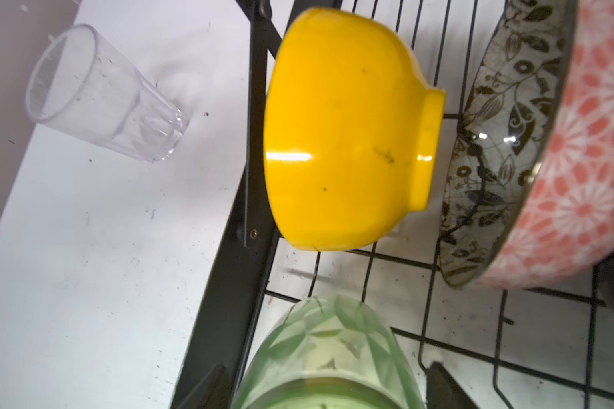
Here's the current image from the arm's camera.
Tell me how wide the yellow bowl near (354, 111) is. In centimeters, please.

Approx. 6.6 cm.

I'd like the distance from the camera to the pink-patterned bowl near (562, 171). In centimeters, please.

Approx. 6.5 cm.

Along the viewing direction, how far away is the yellow bowl near (354, 111) (centimeters)?

Approx. 9.3 cm.

